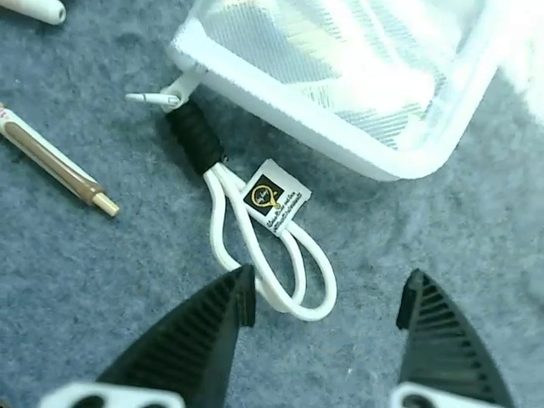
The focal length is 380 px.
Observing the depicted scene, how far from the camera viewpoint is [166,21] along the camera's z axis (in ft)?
0.596

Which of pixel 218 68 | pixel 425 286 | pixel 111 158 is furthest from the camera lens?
pixel 111 158

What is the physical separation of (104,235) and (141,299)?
0.035 m

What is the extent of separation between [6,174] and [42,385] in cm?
10.3

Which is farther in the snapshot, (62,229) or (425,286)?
(62,229)

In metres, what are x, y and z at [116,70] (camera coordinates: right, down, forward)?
(-0.078, -0.063, 0.181)

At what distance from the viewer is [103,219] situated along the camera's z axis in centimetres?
18.4

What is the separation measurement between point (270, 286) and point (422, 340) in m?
0.102

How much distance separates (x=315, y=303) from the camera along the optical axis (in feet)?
0.650

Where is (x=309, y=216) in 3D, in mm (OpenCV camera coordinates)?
(14, 6, 195)

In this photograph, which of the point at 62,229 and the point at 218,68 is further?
the point at 62,229

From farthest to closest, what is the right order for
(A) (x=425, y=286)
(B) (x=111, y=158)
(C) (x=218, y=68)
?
(B) (x=111, y=158) → (C) (x=218, y=68) → (A) (x=425, y=286)

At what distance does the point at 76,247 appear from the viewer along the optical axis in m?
0.185

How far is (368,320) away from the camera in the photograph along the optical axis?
20.1 cm

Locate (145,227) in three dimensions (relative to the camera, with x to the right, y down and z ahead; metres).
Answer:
(-0.066, 0.011, 0.185)

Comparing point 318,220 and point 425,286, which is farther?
point 318,220

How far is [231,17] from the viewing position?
17.2 centimetres

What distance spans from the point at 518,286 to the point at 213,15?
20.8 centimetres

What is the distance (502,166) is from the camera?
205 millimetres

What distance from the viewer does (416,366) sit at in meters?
0.082

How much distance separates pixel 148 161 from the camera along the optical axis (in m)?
0.184

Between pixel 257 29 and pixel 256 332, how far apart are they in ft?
0.480

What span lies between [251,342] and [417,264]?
3.76 inches
